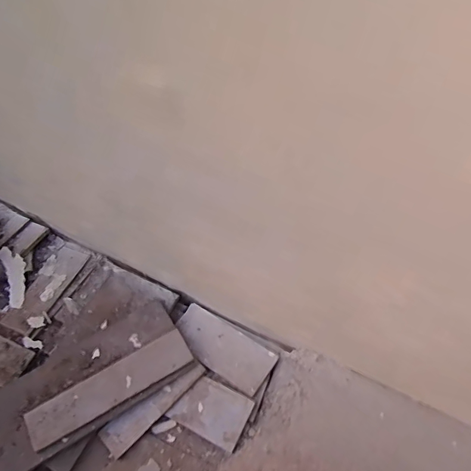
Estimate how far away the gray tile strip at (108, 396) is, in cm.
73.0
